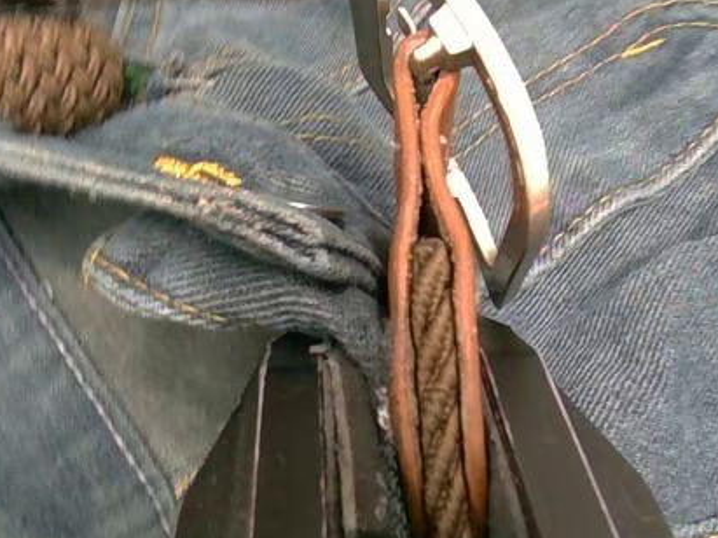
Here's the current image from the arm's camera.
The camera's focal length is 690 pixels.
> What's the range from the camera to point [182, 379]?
11.9 cm.
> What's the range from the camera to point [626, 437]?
10.7 cm.
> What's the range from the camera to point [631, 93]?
15.3 cm.
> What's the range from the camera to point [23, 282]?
14.3 cm.
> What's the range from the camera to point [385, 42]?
9.9 cm.
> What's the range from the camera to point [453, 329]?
7.0 cm.
